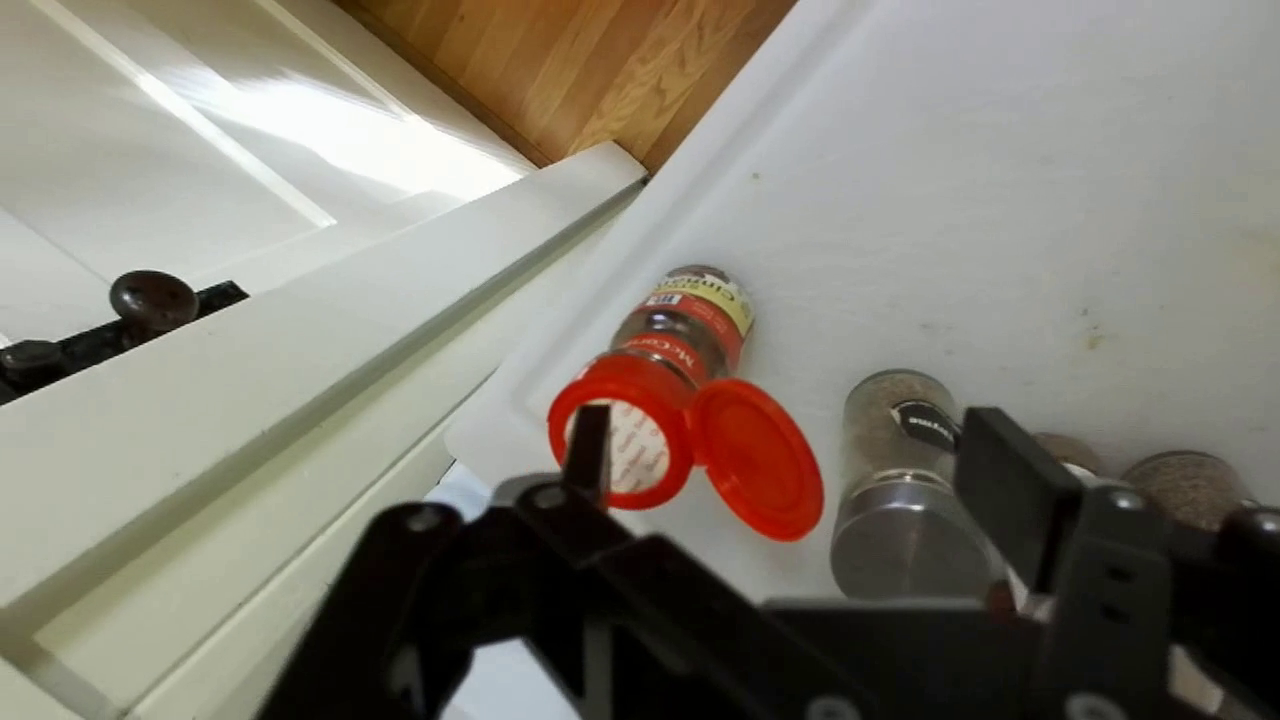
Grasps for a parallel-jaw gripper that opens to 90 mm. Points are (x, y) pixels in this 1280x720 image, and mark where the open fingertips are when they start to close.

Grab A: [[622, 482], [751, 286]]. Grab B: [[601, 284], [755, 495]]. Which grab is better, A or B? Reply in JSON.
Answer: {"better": "A", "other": "finger_hits_object"}

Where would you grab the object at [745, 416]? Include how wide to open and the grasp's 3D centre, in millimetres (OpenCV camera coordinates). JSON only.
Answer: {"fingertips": [[575, 434], [811, 346]], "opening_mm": 82, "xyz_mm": [12, 10, 223]}

